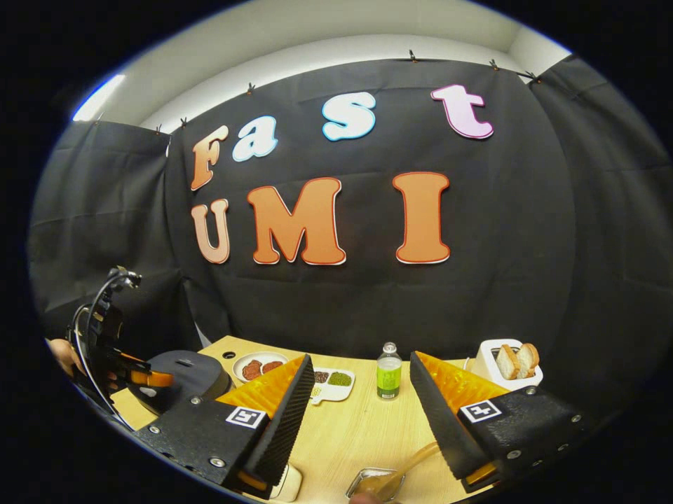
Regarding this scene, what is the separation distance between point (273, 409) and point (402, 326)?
2.210 ft

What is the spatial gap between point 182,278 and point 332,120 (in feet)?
3.678

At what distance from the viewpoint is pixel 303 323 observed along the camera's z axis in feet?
2.598

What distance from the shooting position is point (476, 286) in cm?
58.4

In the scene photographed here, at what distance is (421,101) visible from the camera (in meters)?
0.572

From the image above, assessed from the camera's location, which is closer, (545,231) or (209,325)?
(545,231)

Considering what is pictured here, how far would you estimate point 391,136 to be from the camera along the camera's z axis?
2.029 ft

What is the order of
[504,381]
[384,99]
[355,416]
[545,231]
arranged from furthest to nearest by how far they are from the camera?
[384,99] > [545,231] > [355,416] > [504,381]

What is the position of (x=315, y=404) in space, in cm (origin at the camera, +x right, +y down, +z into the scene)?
(-6.6, 45.3, 45.6)

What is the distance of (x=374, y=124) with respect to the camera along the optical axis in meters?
0.630

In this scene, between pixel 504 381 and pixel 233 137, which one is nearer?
pixel 504 381

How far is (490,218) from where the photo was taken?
55.2cm

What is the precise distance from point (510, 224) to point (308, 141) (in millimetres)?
741

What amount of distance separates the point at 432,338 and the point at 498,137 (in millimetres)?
822

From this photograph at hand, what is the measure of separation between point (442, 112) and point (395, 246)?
0.568m

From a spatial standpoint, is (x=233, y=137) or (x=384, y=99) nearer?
(x=384, y=99)

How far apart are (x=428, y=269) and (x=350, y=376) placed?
445 millimetres

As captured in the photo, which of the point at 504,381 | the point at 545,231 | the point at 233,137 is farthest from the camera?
the point at 233,137

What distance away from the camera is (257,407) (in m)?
0.076

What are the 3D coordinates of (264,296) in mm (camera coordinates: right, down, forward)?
(-284, 195, 829)

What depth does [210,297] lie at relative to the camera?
940 mm

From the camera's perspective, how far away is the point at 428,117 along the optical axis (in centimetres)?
57.3

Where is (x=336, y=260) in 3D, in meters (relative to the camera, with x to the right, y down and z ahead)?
(-0.001, 0.029, 0.716)
